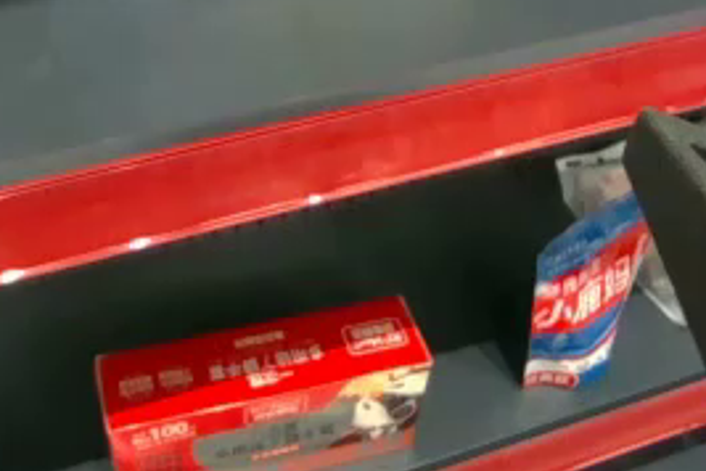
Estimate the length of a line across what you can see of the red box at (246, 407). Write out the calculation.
Real size ≈ 23.2 cm
Endpoints: (110, 435), (426, 371)
Size in the image = sqrt((426 - 110)^2 + (435 - 371)^2) = 322 px
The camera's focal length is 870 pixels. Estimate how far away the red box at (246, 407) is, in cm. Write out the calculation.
Distance from the camera = focal length * real size / size in the image = 870 * 23.2 / 322 = 62.7 cm
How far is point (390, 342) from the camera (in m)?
0.646
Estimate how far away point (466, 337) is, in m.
0.795
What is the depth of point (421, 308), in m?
0.822
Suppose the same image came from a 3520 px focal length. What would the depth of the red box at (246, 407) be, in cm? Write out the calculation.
Distance from the camera = focal length * real size / size in the image = 3520 * 23.2 / 322 = 253.6 cm
